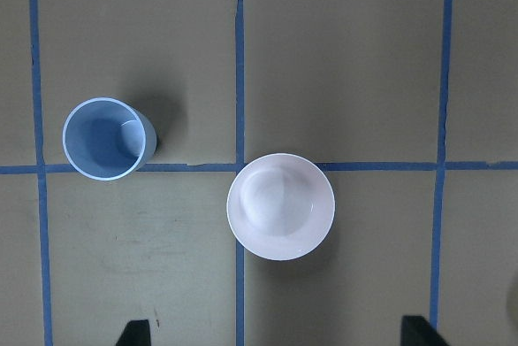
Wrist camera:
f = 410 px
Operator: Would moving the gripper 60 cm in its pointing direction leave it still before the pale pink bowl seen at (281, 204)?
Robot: No
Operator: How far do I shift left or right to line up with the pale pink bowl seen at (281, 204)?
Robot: Probably 0.033 m right.
